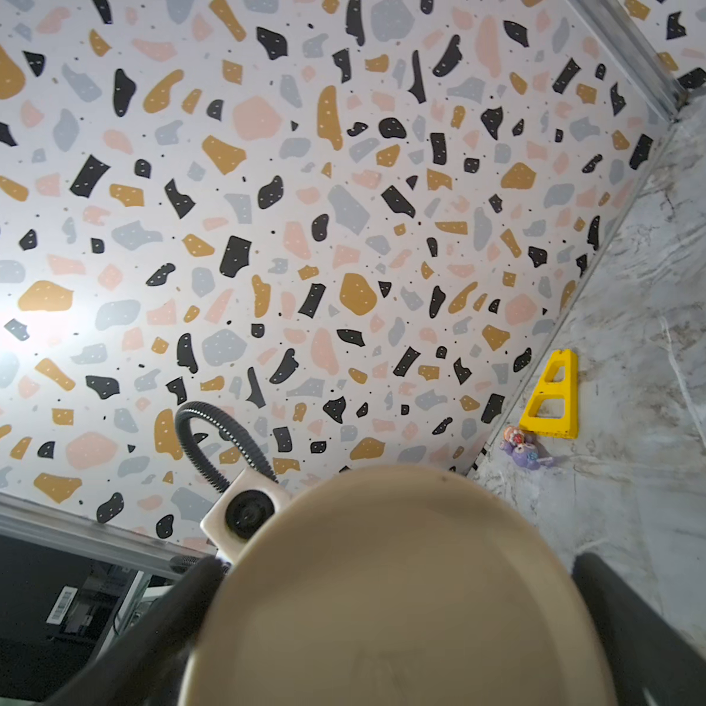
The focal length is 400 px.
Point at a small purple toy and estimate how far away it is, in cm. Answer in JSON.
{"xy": [519, 447], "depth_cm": 56.9}
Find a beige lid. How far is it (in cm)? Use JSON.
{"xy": [397, 594], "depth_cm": 8.3}
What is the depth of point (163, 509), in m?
0.617
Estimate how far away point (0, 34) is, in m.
0.456
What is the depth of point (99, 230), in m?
0.523
